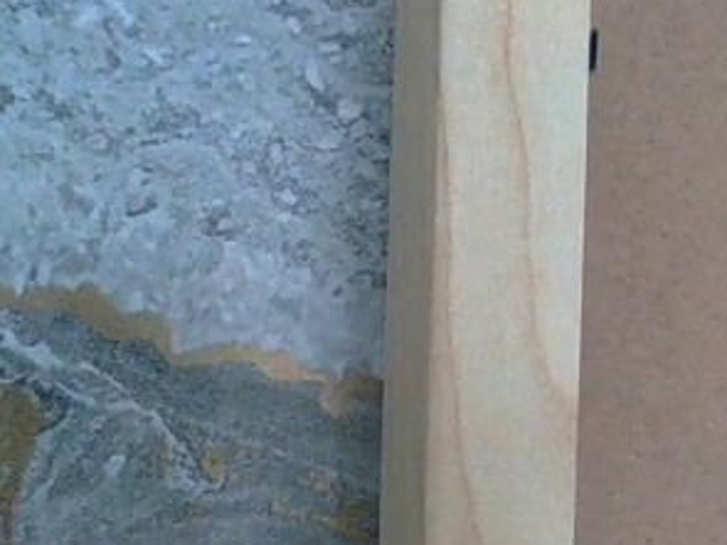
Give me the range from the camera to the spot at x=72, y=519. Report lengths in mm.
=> 90 mm
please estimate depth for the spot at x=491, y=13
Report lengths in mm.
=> 88 mm
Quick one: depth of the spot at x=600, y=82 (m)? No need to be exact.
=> 0.11 m
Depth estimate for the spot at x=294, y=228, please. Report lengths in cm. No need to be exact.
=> 10 cm
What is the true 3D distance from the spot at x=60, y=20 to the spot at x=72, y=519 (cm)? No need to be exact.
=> 5 cm
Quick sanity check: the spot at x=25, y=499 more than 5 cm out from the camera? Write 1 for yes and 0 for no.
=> 1
